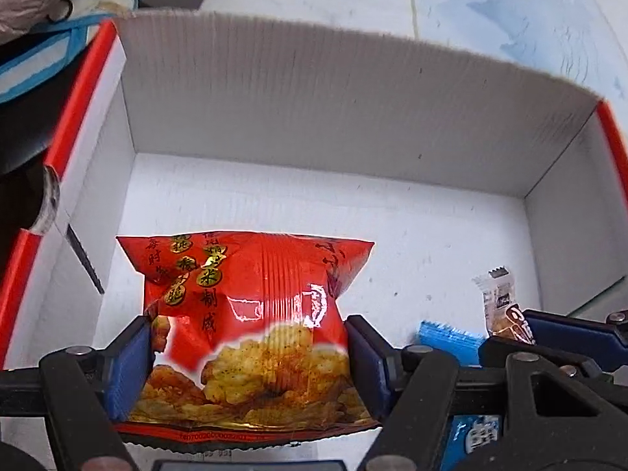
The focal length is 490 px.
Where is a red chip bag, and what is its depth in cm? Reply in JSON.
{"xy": [248, 329], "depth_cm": 13.0}
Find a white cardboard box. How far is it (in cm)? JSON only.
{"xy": [468, 165], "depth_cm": 29.2}
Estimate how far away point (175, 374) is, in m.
0.128
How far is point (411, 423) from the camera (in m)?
0.071
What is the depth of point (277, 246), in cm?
15.1
